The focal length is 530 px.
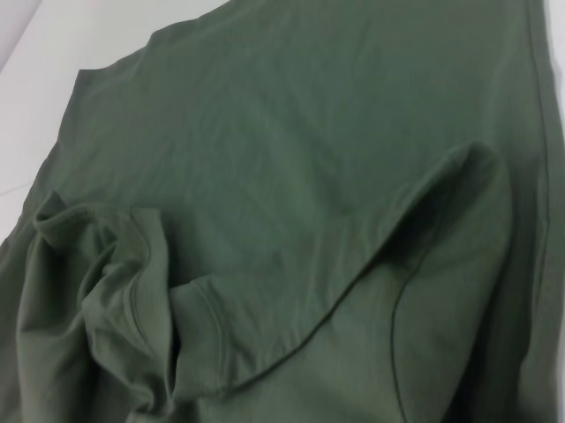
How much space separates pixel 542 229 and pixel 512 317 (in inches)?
1.64

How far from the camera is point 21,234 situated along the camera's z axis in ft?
1.766

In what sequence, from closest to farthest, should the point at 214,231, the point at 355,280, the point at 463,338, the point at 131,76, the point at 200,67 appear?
1. the point at 463,338
2. the point at 355,280
3. the point at 214,231
4. the point at 200,67
5. the point at 131,76

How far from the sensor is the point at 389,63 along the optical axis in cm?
35.3

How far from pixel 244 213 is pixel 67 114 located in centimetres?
40.9

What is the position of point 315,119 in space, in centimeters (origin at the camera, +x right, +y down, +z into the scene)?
(1.9, -6.6, 37.1)

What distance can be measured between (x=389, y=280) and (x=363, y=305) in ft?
0.058

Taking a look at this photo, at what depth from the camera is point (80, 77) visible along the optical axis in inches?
27.85

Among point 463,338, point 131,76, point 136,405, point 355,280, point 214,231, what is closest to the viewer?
point 463,338

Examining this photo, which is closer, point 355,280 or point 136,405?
point 355,280

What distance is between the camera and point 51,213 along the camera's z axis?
490 millimetres

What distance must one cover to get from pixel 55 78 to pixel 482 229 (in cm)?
69.5

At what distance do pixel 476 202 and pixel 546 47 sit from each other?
0.321ft

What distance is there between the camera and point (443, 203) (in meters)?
0.268

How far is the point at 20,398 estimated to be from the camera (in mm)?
393

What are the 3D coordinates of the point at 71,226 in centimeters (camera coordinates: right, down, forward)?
(-18.6, 1.1, 46.6)

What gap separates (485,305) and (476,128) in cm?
9.9

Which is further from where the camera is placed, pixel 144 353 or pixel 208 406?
pixel 144 353

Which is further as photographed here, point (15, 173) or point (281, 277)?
point (15, 173)

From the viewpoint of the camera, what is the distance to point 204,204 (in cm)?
39.3

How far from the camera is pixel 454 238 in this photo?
255 mm

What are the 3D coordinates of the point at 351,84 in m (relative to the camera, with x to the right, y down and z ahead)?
(0.044, -0.089, 0.365)

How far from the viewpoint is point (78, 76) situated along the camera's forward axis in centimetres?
71.4
